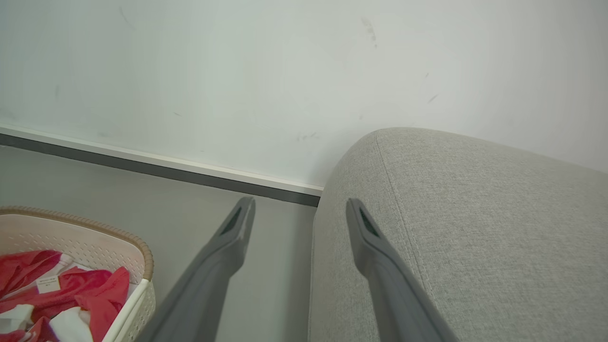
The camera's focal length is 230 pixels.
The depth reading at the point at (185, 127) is 52.2 centimeters.
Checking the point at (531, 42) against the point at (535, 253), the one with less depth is the point at (535, 253).
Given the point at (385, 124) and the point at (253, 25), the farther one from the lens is the point at (385, 124).
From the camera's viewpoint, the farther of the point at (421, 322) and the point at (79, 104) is the point at (79, 104).
